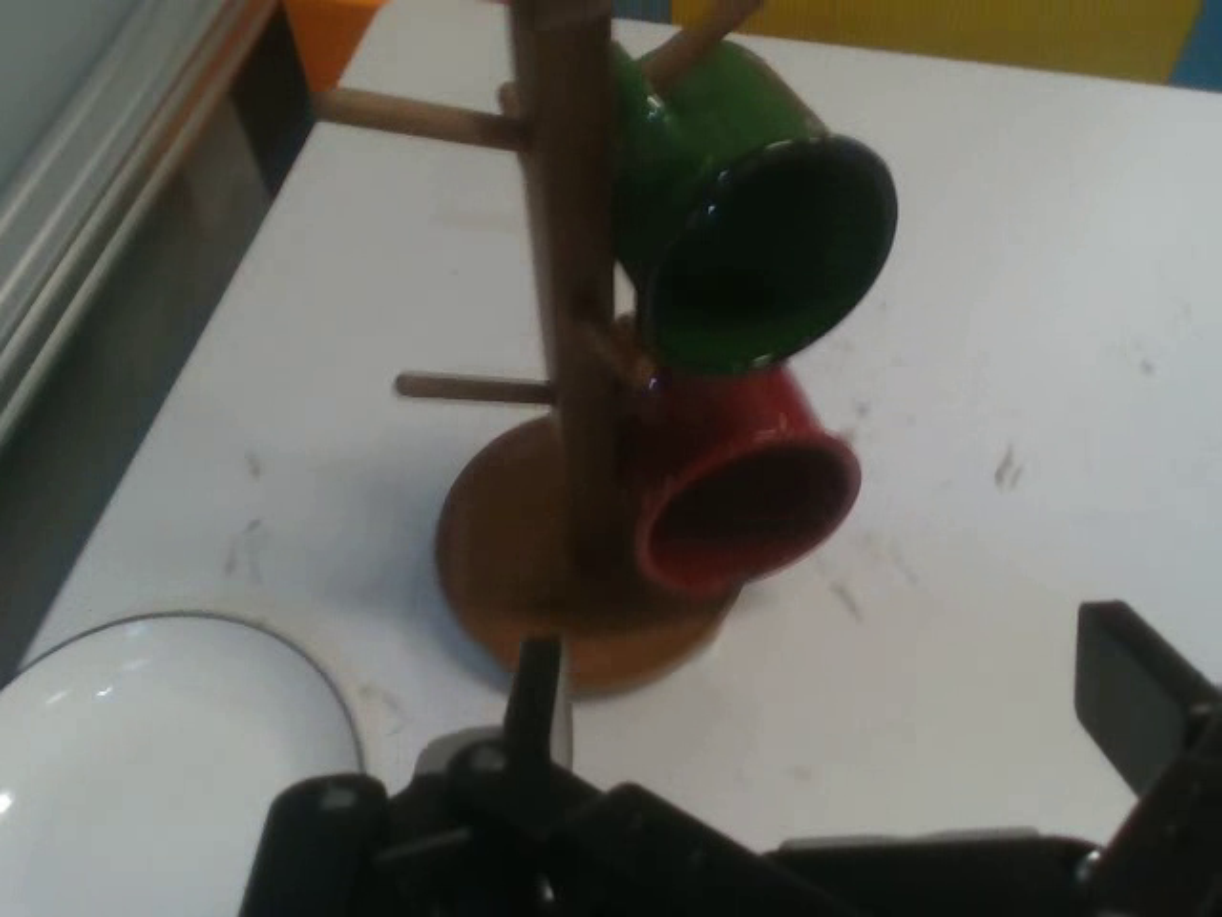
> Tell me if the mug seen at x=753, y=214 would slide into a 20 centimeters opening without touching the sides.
Yes.
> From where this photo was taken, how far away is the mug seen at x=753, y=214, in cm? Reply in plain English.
Looking through the camera, the mug seen at x=753, y=214 is about 39 centimeters away.
